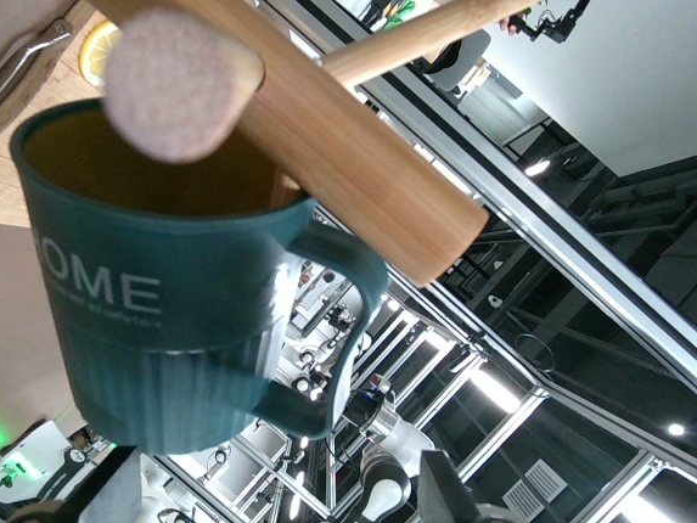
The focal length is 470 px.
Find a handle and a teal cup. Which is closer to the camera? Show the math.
Handle: pixel (301, 416), depth ~ 16.1 cm
Teal cup: pixel (170, 262), depth ~ 10.9 cm
Comparison: 10.9 < 16.1
Closer: teal cup
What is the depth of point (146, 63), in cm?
9.3
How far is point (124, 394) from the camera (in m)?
0.139
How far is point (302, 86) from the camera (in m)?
0.103
